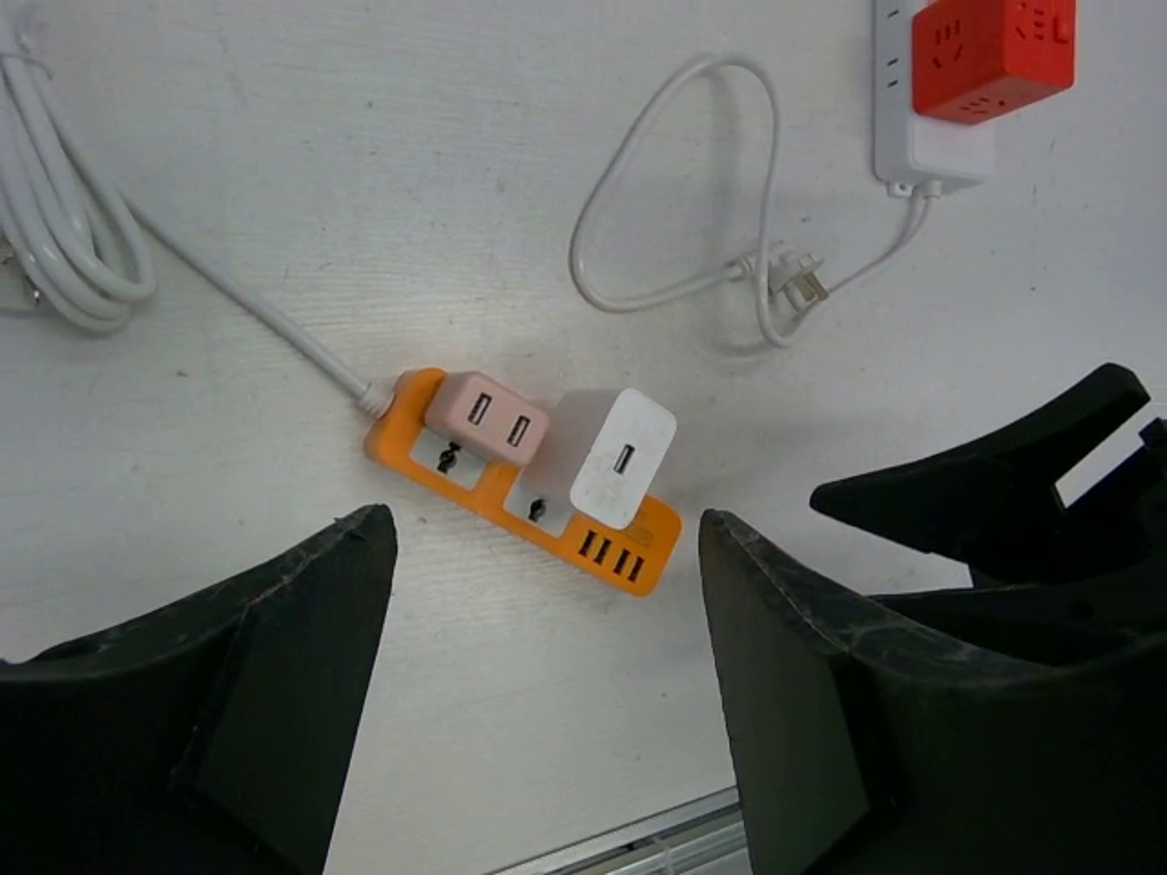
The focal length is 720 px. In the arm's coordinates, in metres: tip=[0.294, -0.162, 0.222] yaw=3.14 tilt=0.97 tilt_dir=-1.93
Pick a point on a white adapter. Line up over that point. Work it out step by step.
White adapter: pixel (609, 436)
Going straight down, the gripper lands at: (361, 479)
Offset right in the image ≈ 0.081 m
Offset up in the image ≈ 0.020 m
Image right, in the arm's axes = (cos(yaw), sin(yaw)) = (cos(3.14), sin(3.14)) = (-1.000, 0.002)
Image up, in the arm's axes = (-sin(yaw), cos(yaw)) = (-0.002, -1.000)
Move = offset right × image right + offset up × image up = 0.081 × (-1.000, 0.002) + 0.020 × (-0.002, -1.000) = (-0.081, -0.020) m
Target = tip + move = (0.294, -0.162) + (-0.081, -0.020) = (0.213, -0.182) m
Length of the move = √((-0.081)² + (-0.020)²) = 0.083 m
Lined up to begin with (within 0.02 m)? 0.083 ≥ 0.02, so no
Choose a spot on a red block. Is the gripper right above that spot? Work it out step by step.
Red block: pixel (991, 59)
Going straight down, the gripper lands at: (361, 479)
Offset right in the image ≈ 0.310 m
Offset up in the image ≈ 0.223 m
Image right, in the arm's axes = (cos(yaw), sin(yaw)) = (cos(3.14), sin(3.14)) = (-1.000, 0.002)
Image up, in the arm's axes = (-sin(yaw), cos(yaw)) = (-0.002, -1.000)
Move = offset right × image right + offset up × image up = 0.310 × (-1.000, 0.002) + 0.223 × (-0.002, -1.000) = (-0.310, -0.222) m
Target = tip + move = (0.294, -0.162) + (-0.310, -0.222) = (-0.016, -0.384) m
Length of the move = √((-0.310)² + (-0.222)²) = 0.381 m
Lined up (within 0.02 m)? 0.381 ≥ 0.02, so no
